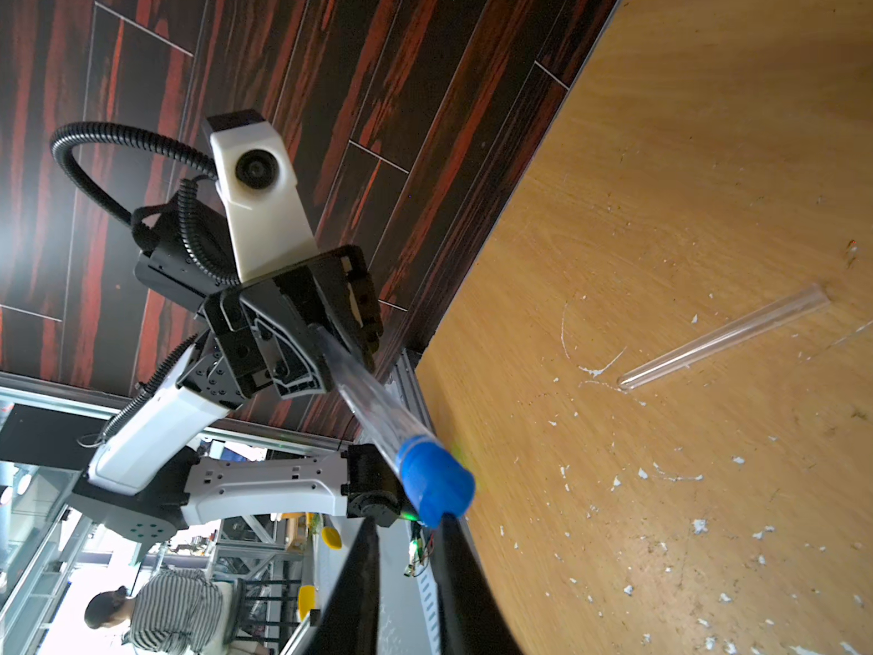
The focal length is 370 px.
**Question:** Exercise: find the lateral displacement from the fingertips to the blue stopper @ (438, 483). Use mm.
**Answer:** 11 millimeters to the right

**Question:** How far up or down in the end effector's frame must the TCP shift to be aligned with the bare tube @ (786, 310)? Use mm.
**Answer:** 23 millimeters down

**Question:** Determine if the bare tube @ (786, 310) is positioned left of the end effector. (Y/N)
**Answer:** N

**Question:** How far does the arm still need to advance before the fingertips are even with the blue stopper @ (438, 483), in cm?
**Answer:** 1.5 centimeters

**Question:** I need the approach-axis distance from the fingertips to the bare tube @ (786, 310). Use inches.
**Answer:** 7.1 inches

